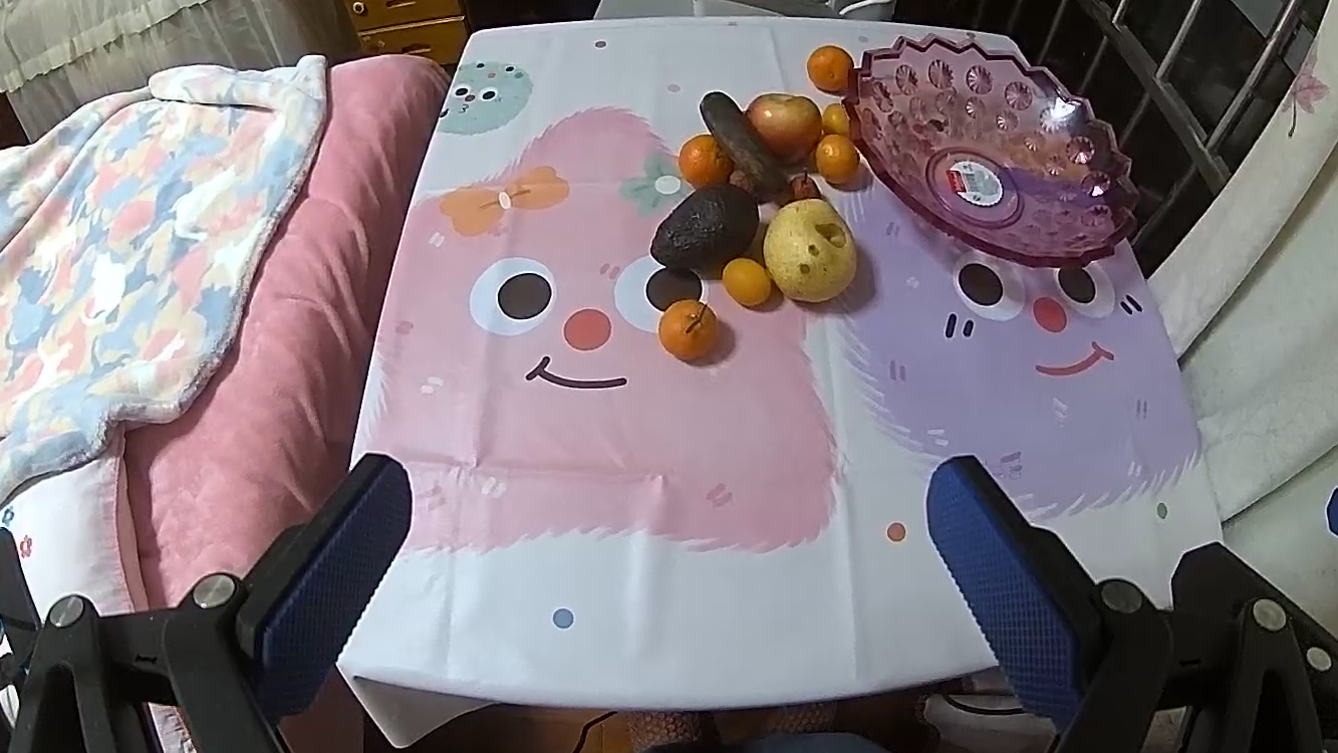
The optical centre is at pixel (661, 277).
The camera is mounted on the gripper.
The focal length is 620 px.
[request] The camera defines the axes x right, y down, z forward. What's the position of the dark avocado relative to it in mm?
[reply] (28, -40, 431)
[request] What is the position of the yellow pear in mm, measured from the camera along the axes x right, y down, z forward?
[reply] (98, -24, 405)
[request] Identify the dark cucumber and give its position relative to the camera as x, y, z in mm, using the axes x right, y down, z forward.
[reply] (64, -108, 460)
